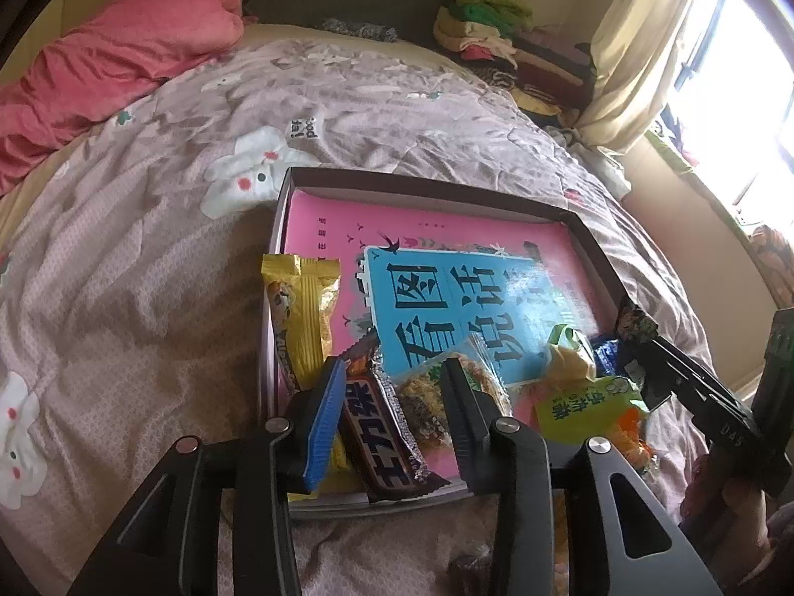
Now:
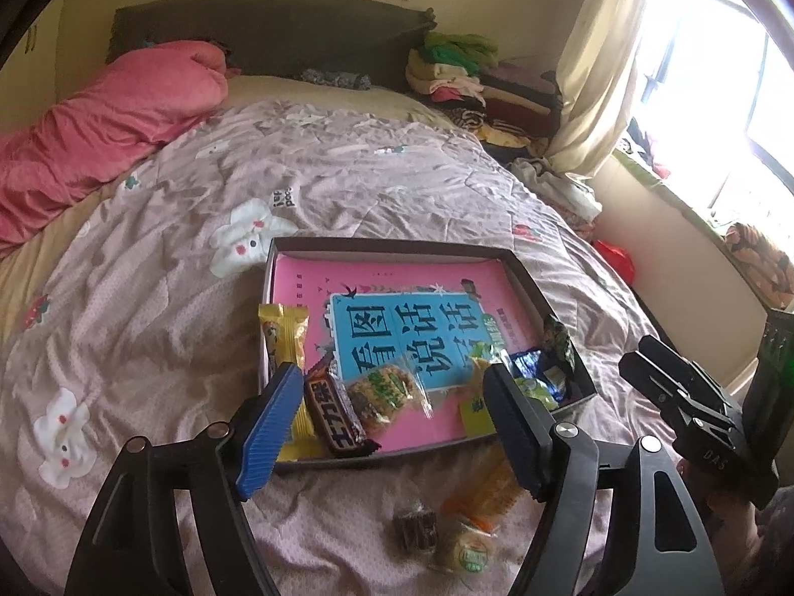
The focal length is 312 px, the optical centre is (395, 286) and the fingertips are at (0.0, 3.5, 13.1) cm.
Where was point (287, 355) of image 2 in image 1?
[307, 336]
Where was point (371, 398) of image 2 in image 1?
[434, 406]
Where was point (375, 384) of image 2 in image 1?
[439, 384]
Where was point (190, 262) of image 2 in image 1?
[176, 199]
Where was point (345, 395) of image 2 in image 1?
[396, 403]
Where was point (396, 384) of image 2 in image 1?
[470, 384]
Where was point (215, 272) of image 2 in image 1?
[207, 211]
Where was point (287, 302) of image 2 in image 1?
[306, 254]
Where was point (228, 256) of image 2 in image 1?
[227, 191]
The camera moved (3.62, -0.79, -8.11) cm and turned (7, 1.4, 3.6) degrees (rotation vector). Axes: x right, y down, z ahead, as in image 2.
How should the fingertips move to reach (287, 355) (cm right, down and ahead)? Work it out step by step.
Match in image 1: (307, 336)
Lens distortion: small
Without the rotation = (307, 336) rotated by (-7, -1.4, -3.6) degrees = (301, 383)
Parallax in y = 383 - 355 = 28 px
Pixels from centre = 383 - 286 = 97 px
Depth = (focal length * move down - pixels from centre * move ahead) / parallax = (312 * (-0.79) - 97 * (-8.11)) / 28 = (-246.48 - (-786.67)) / 28 = 540.19 / 28 = 19.3 cm
Right of the camera ~ -7.1 cm
Down from the camera ~ 4.5 cm
From the fingertips = (right, down, depth) - fingertips = (-7.1, 4.5, 19.3) - (0.0, 3.5, 13.1) = (-7.1, 1.0, 6.2) cm
Between the fingers? no
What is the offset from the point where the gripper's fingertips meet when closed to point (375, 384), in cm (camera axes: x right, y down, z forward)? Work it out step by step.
Match in image 1: (439, 384)
Lens distortion: small
Without the rotation = (439, 384) rotated by (-7, -1.4, -3.6) degrees = (441, 424)
Parallax in x = 441 - 375 = 66 px
Pixels from centre = 441 - 395 = 46 px
Depth = (focal length * move right - pixels from centre * move ahead) / parallax = (312 * 3.62 - 46 * (-8.11)) / 66 = (1129.44 - (-373.06)) / 66 = 1502.5 / 66 = 22.8 cm
Right of the camera ~ -1.6 cm
Down from the camera ~ 7.4 cm
From the fingertips = (right, down, depth) - fingertips = (-1.6, 7.4, 22.8) - (0.0, 3.5, 13.1) = (-1.6, 3.9, 9.7) cm
Between the fingers? no
